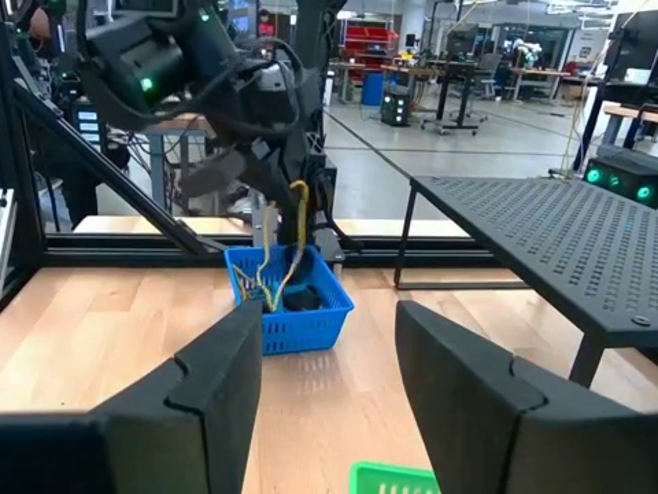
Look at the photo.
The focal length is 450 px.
If you measured from the camera, would pixel x=318, y=295 or pixel x=474, y=63 be closer?
pixel x=318, y=295
Along the viewing direction, how far away is pixel x=398, y=177? (in inches) Number only.
155.2
From the camera, how far is pixel x=587, y=295? (in inches) Number only.
11.9
Range to pixel x=163, y=228? (in inches) Number only.
22.7
